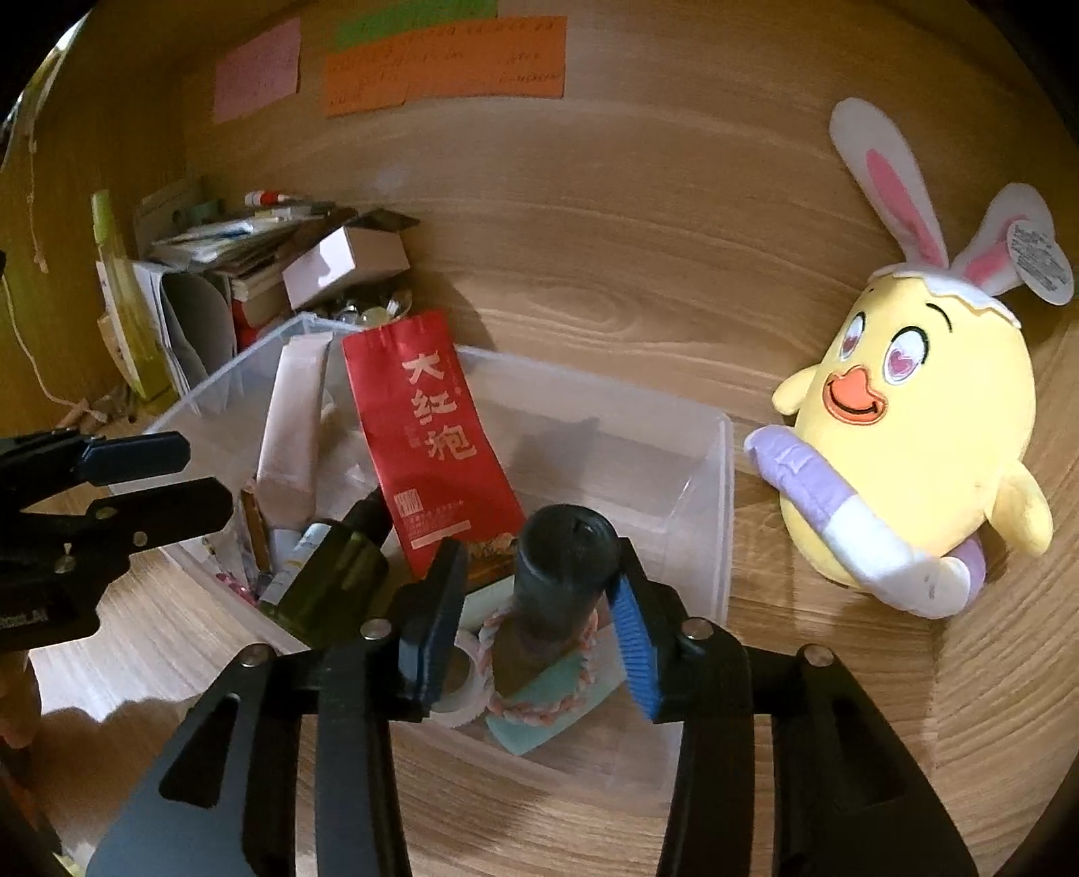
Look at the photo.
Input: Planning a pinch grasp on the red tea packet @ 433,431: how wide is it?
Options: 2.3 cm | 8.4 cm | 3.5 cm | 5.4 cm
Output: 5.4 cm
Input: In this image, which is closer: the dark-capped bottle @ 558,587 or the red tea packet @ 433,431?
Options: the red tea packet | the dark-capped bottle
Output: the dark-capped bottle
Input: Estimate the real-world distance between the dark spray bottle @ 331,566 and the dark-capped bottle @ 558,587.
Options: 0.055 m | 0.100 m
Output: 0.100 m
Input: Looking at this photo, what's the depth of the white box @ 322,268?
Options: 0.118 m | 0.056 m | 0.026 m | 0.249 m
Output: 0.249 m
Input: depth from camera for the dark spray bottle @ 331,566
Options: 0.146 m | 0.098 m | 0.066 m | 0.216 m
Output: 0.146 m
